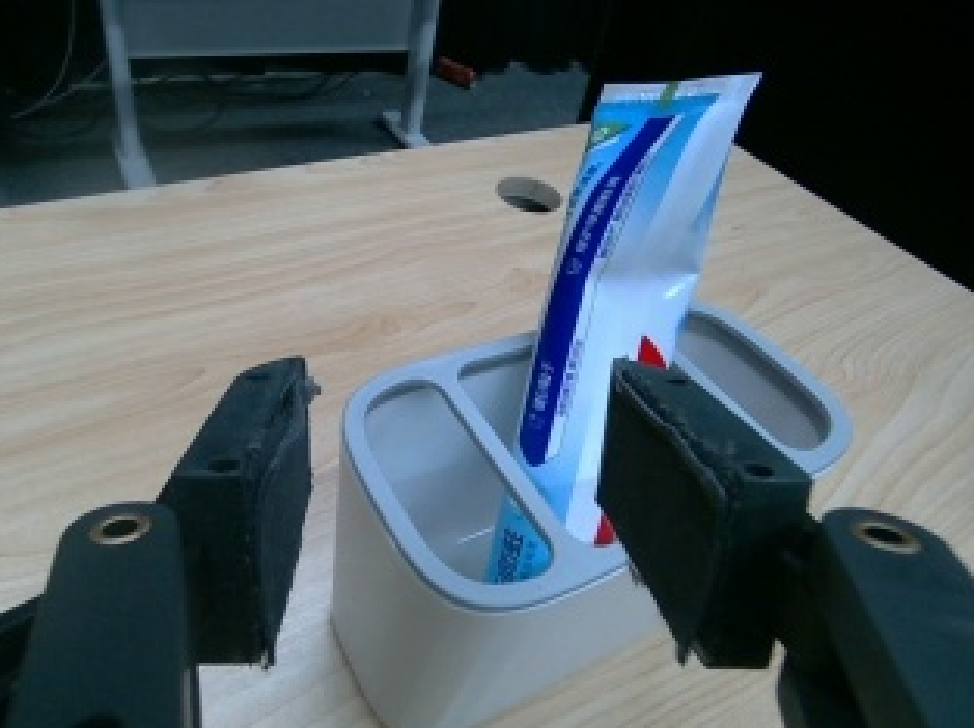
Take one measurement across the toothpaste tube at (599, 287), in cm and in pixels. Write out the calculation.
Real size ≈ 4.2 cm
Opposite edges: (554, 273), (685, 313)
Apparent size = √((685 - 554)² + (313 - 273)²) = 137 px
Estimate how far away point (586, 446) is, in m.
0.203
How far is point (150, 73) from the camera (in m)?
1.862
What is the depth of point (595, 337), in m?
0.197
